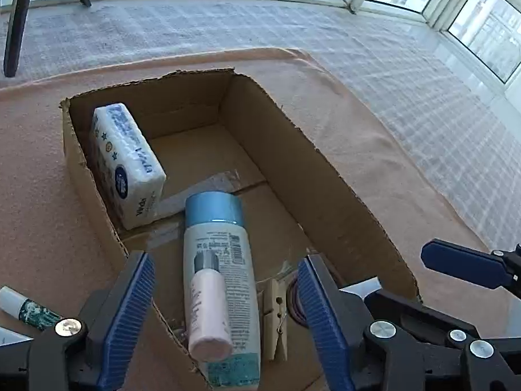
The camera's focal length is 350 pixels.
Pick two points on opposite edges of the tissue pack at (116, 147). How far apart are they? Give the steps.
Physical span ≈ 9.1 cm
Endpoints: (96, 107), (153, 220)
Apparent span = √((153 − 96)² + (220 − 107)²) = 127 px
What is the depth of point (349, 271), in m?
0.271
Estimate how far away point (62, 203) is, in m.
0.248
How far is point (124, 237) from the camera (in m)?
0.242
